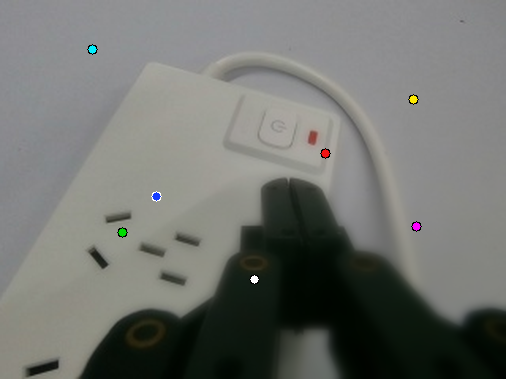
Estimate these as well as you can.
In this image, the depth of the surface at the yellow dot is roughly 7 inches.
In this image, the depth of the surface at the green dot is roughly 4 inches.
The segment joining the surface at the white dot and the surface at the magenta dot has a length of 4 inches.
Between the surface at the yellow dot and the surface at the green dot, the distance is 6 inches.
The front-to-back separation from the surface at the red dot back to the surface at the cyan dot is 2 inches.
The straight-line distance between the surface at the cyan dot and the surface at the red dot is 5 inches.
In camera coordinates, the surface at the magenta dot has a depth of 6 inches.
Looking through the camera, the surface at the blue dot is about 4 inches away.
